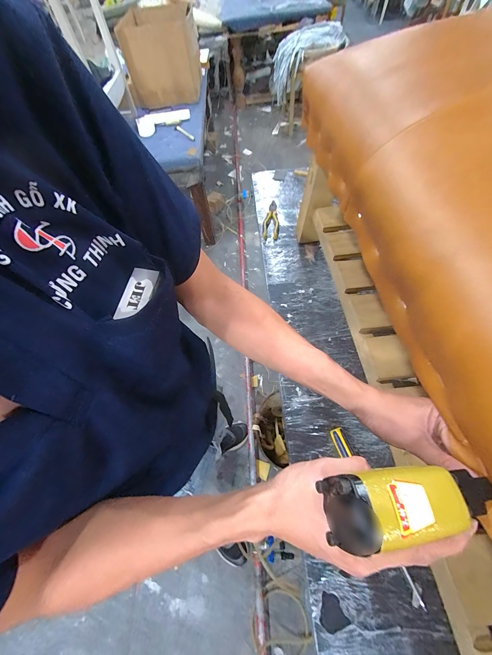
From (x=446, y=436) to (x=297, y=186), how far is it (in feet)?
3.35

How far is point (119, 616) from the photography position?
0.96 meters

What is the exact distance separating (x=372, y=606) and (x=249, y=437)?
807mm

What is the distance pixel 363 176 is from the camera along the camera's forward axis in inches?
14.31

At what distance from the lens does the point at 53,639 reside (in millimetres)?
936

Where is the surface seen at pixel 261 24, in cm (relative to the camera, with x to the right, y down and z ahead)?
(11.4, -224.2, 189.9)

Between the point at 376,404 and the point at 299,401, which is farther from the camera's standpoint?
the point at 299,401

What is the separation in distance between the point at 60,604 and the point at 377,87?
77.0 cm

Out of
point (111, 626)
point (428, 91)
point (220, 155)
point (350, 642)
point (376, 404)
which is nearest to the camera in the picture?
point (376, 404)

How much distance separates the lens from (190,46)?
4.833 feet

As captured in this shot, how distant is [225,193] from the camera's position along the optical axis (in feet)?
6.95

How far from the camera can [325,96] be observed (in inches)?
20.12

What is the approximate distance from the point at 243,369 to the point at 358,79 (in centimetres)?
119.6

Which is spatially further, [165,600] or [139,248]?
[165,600]

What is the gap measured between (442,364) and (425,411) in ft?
0.17

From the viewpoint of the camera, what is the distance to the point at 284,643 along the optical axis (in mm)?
888

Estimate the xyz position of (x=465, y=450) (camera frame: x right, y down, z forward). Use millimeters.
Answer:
(198, 111, 231)

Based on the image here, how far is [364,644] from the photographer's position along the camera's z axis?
0.41 m

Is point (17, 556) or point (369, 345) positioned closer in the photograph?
point (17, 556)

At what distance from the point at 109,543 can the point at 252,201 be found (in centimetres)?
207.4

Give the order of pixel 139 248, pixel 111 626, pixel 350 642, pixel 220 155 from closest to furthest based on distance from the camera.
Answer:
pixel 139 248 → pixel 350 642 → pixel 111 626 → pixel 220 155

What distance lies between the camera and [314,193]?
2.424 feet

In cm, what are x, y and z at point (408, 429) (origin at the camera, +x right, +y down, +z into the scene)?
(16.1, 10.2, 25.4)
